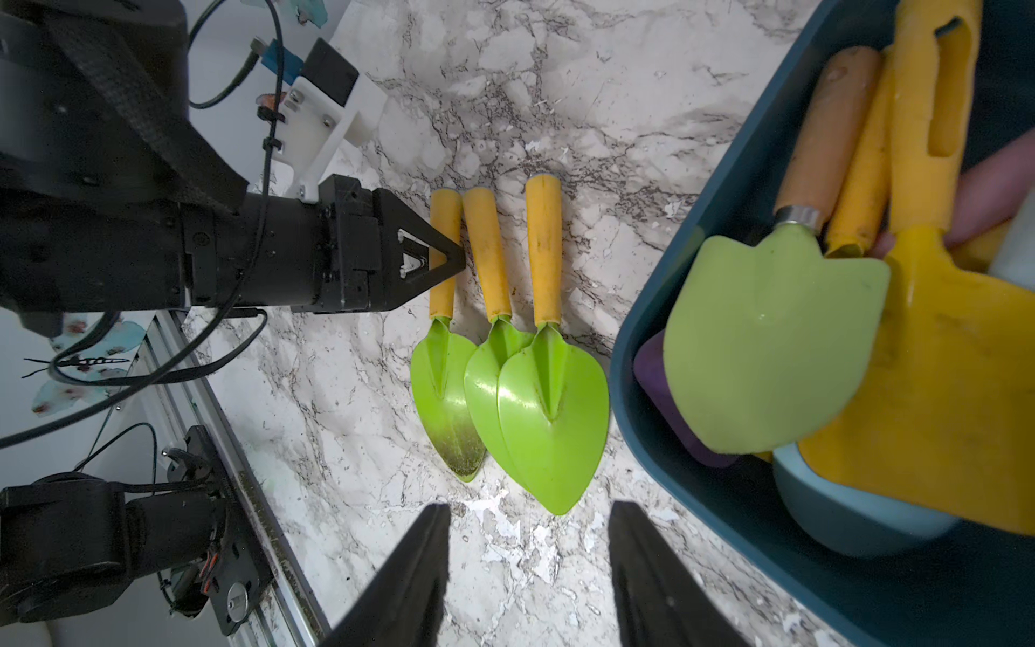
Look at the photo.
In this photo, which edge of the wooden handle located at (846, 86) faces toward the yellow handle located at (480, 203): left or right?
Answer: left
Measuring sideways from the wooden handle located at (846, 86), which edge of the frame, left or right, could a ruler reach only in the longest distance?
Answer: left
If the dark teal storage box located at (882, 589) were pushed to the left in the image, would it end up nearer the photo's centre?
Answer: yes
